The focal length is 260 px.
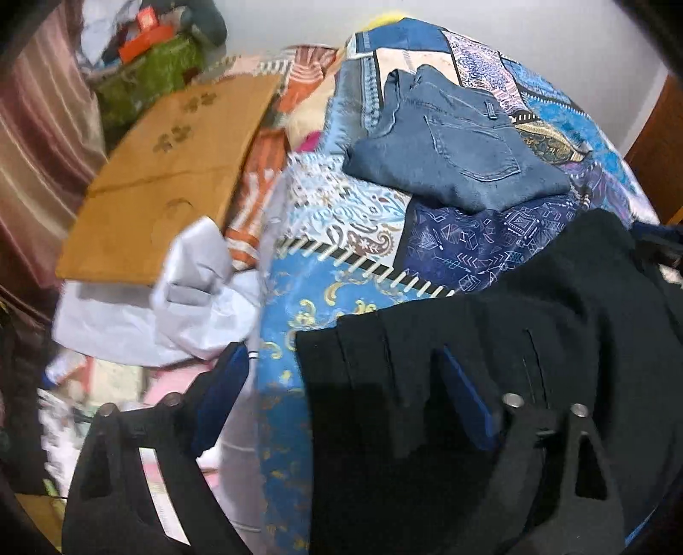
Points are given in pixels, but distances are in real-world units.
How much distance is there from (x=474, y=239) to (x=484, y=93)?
0.352 meters

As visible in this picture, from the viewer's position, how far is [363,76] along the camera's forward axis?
37.0cm

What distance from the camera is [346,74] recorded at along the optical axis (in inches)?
15.15

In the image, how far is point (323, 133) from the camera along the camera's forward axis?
0.249m

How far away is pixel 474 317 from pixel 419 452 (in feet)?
0.228

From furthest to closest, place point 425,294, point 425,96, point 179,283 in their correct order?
point 425,96 > point 179,283 > point 425,294

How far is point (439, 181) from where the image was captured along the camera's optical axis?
8.39 inches

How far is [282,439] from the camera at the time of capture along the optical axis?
118 millimetres

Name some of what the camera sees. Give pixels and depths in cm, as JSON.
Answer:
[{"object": "flat cardboard box", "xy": [170, 170], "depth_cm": 29.7}, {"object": "patterned blue patchwork cover", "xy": [341, 222], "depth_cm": 17.6}]

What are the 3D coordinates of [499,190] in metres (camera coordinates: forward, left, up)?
(0.222, -0.158, 0.087)

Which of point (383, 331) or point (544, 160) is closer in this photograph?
point (383, 331)

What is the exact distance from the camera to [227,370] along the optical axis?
8.7 centimetres

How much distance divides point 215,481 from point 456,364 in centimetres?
25.8

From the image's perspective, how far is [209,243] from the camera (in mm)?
232

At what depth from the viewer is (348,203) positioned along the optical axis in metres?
0.190

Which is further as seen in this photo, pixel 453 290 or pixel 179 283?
pixel 179 283

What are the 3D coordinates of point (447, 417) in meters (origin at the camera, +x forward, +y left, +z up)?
(0.097, -0.046, -0.063)

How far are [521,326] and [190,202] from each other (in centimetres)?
34.0
